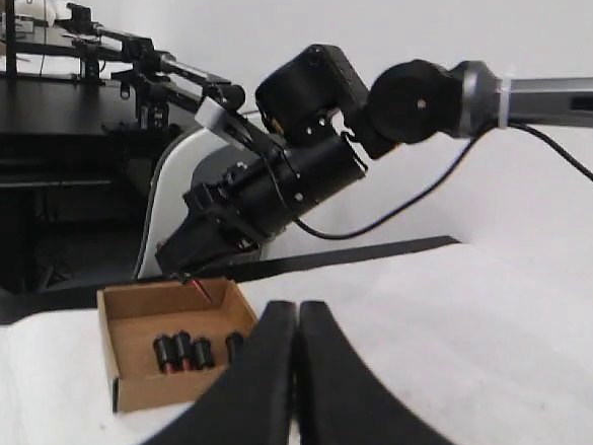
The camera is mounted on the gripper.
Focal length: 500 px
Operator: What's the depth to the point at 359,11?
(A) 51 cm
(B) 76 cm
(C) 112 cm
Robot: (C)
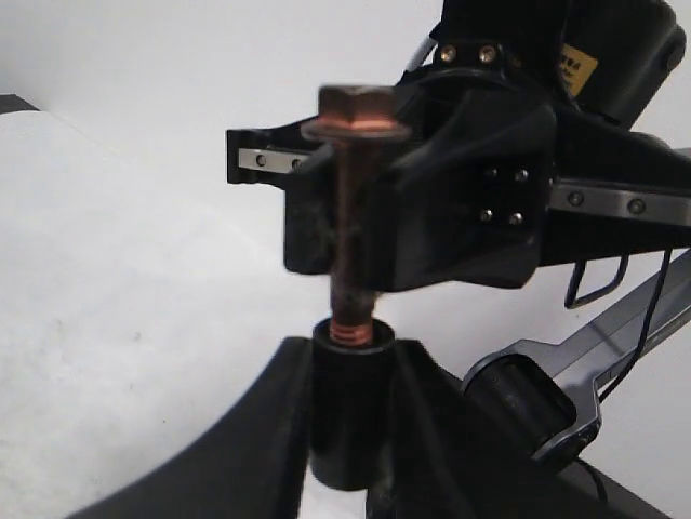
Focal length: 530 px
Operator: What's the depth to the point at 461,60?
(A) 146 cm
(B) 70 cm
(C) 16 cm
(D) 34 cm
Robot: (C)
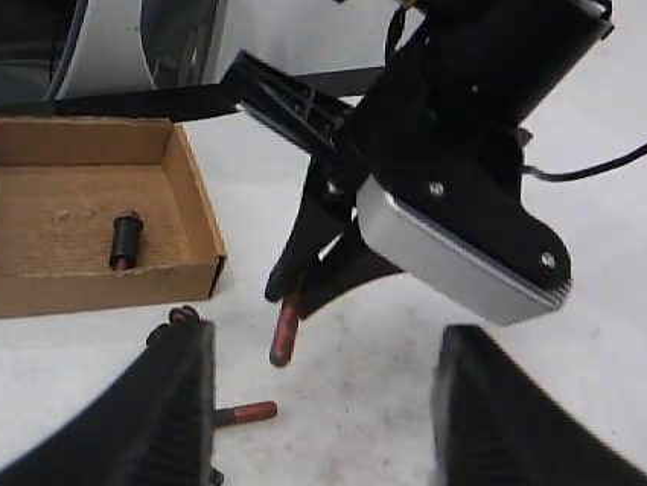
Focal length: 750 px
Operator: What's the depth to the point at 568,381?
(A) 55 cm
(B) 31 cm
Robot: (A)
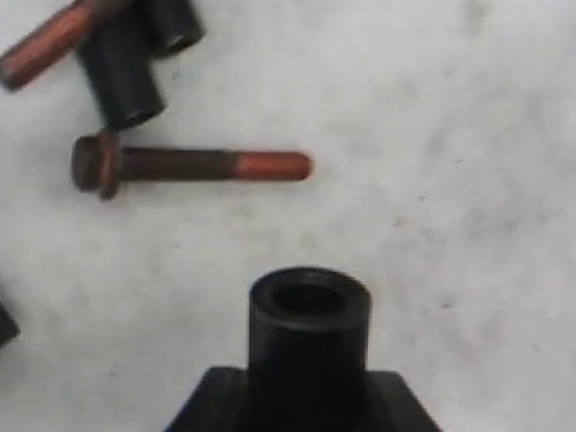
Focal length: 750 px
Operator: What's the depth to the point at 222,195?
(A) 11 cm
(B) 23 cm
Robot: (B)
